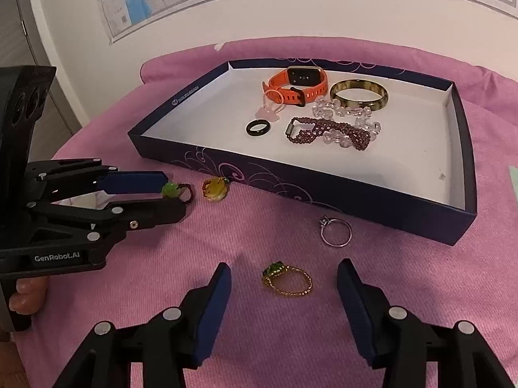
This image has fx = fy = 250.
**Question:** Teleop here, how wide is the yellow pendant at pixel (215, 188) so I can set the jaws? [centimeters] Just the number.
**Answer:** 2.1

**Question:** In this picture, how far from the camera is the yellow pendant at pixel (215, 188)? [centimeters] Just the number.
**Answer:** 17.0

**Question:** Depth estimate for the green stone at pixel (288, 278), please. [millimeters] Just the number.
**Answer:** 127

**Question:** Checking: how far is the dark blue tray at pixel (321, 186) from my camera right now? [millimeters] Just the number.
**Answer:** 137

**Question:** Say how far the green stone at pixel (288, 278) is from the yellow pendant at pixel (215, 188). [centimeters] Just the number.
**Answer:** 8.4

